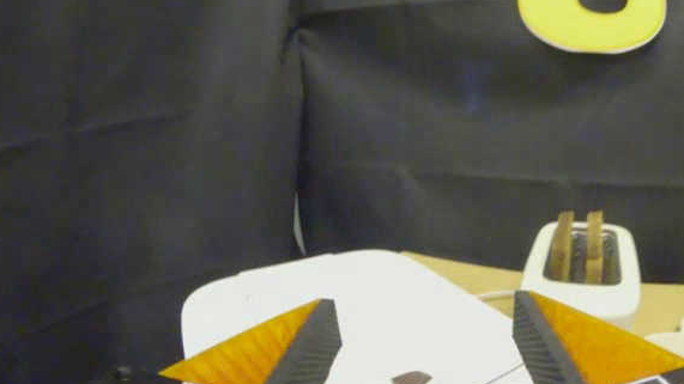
closer to camera (the spot at pixel (604,130) vs the spot at pixel (410,172)):
the spot at pixel (604,130)
the spot at pixel (570,199) camera range:
654mm
camera-to-spot at pixel (514,184) distance:
711mm
spatial distance the spot at pixel (604,130) to the spot at pixel (490,157):
238mm
the spot at pixel (410,172) distance from the spot at pixel (514,184):
233mm
